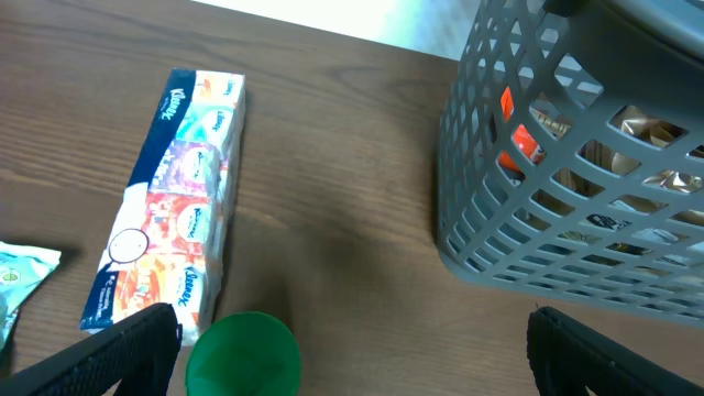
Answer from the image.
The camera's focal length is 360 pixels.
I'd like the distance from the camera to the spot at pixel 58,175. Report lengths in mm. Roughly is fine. 341 millimetres.
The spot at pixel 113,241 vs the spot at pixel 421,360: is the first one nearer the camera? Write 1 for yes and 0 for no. 1
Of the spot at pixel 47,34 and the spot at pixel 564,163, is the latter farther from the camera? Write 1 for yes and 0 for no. 0
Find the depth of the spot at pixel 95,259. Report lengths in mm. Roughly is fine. 304 millimetres.
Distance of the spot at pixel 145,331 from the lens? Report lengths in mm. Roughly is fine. 81 millimetres.
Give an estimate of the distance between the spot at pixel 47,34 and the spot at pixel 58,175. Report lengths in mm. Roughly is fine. 230 millimetres.
